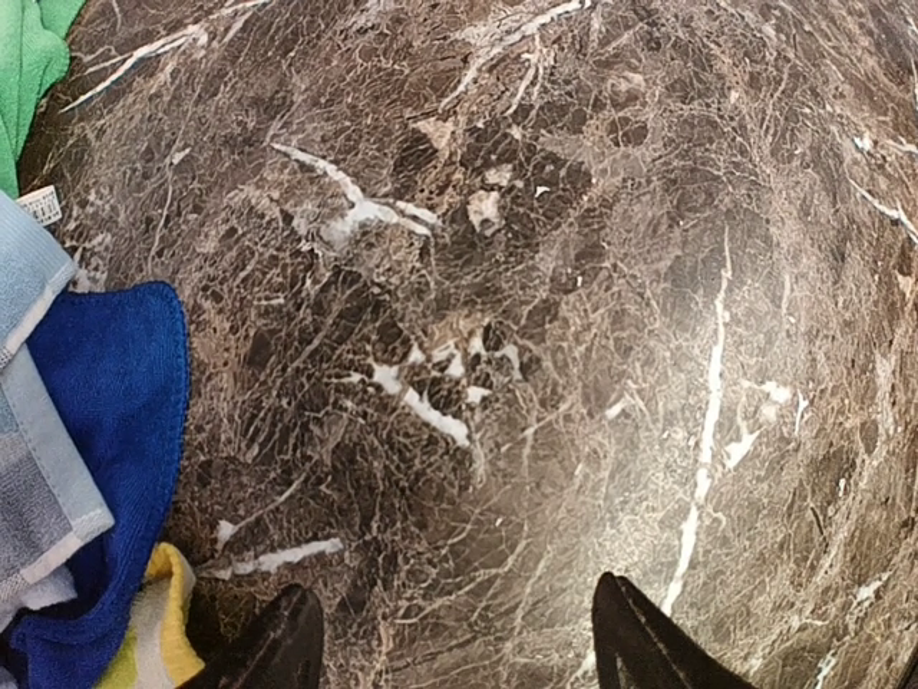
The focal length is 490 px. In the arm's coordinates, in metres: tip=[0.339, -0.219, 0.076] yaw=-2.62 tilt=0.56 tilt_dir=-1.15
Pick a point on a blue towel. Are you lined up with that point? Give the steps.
Blue towel: pixel (115, 415)
Where the gripper would land: (445, 537)
Offset right in the picture ≈ -0.112 m
Offset up in the picture ≈ 0.039 m
Picture right, in the arm's axes = (cos(yaw), sin(yaw)) = (cos(-2.62), sin(-2.62)) = (-0.867, -0.498)
Picture up, in the arm's axes = (-sin(yaw), cos(yaw)) = (0.498, -0.867)
Move = offset right × picture right + offset up × picture up = -0.112 × (-0.867, -0.498) + 0.039 × (0.498, -0.867) = (0.117, 0.022) m
Target = tip + move = (0.339, -0.219) + (0.117, 0.022) = (0.456, -0.197) m
Distance to move = √(0.117² + 0.022²) = 0.119 m
Lined up (within 0.02 m)? 0.119 ≥ 0.02, so no
